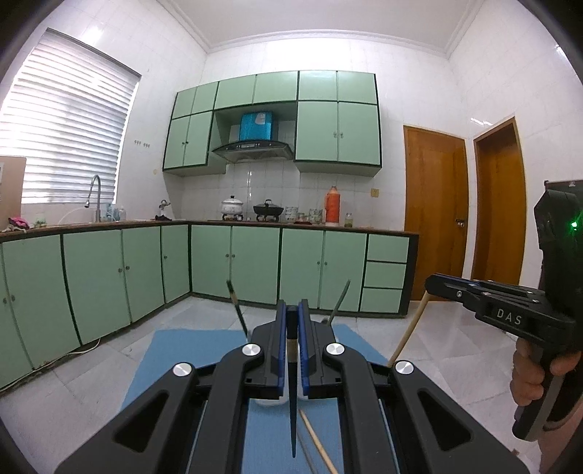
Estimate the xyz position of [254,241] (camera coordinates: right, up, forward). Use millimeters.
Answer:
(-329, 55, 1966)

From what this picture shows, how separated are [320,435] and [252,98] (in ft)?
8.140

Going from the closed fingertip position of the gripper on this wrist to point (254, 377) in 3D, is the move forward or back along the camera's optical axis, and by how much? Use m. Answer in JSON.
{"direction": "back", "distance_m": 0.067}

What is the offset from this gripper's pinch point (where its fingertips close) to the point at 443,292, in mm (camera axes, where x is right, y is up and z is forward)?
(136, -4, 32)

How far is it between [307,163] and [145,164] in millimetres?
1710

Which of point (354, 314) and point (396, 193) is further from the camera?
point (396, 193)

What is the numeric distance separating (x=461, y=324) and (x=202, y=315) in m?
2.399

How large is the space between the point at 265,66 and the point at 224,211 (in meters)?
2.054

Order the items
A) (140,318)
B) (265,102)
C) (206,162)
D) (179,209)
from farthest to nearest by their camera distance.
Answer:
(179,209), (206,162), (265,102), (140,318)

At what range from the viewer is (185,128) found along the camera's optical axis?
6.773ft

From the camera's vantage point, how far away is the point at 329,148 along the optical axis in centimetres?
184.3

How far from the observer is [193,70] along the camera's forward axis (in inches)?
85.51

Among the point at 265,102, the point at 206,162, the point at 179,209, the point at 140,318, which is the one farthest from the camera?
the point at 179,209

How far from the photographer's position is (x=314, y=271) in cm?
190.2

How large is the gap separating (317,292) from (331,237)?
49.6cm

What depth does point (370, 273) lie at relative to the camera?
5.959 feet

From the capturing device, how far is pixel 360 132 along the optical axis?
5.808 ft

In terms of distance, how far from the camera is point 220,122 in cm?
216.8

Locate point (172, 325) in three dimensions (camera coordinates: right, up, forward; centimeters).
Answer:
(-92.7, -60.3, 149.6)

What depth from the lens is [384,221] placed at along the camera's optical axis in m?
2.252

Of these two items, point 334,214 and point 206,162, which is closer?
point 334,214

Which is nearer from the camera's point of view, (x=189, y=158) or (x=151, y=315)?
(x=151, y=315)

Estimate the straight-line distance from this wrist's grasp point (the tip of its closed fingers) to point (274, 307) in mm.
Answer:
1961

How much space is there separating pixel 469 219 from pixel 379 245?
1451mm

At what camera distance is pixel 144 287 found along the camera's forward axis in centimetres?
145.5

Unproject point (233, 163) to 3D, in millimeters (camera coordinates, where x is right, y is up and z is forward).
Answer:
(-695, 1003, 2472)

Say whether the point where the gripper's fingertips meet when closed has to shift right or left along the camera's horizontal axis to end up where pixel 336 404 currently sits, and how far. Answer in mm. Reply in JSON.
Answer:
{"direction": "right", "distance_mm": 83}
